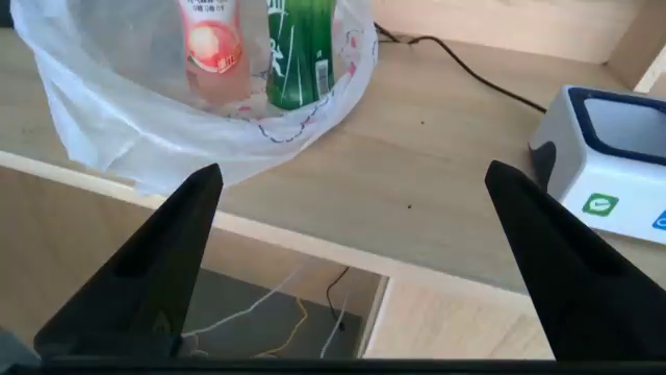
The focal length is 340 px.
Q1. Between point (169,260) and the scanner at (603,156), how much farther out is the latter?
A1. approx. 15.5 cm

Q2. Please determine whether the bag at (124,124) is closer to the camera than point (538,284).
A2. no

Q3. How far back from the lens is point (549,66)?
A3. approx. 51.8 cm

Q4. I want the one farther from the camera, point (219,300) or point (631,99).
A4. point (219,300)

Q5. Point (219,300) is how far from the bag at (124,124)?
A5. approx. 104.8 cm

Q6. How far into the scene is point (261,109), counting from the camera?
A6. approx. 36.3 cm

